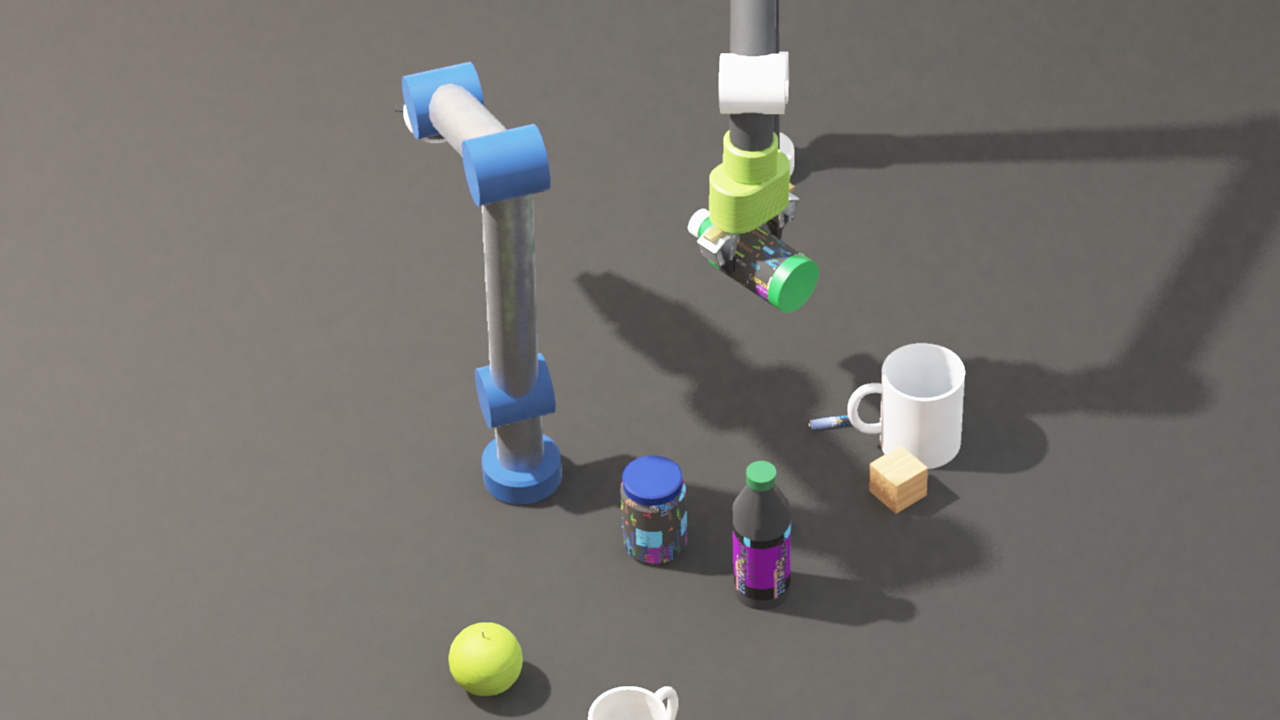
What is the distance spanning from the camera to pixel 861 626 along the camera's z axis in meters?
3.058

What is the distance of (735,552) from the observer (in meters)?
3.046

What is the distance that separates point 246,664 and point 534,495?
365mm

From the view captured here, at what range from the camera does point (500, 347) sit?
3.044 metres

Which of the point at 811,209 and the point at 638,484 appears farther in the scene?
the point at 811,209

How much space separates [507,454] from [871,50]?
878mm

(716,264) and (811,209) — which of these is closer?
(716,264)

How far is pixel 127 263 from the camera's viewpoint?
138.14 inches

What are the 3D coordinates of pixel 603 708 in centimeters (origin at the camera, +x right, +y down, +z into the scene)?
(-3.6, 34.1, 289.1)

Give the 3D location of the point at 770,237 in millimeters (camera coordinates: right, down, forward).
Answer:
(138, -130, 3134)

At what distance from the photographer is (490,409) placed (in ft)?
10.175

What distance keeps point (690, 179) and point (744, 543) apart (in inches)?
27.46

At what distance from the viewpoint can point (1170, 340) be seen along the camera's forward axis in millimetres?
3350

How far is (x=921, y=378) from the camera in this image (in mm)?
3240

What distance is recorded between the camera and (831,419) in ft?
10.706

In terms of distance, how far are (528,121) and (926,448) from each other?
0.765 m

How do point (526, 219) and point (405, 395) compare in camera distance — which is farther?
point (405, 395)
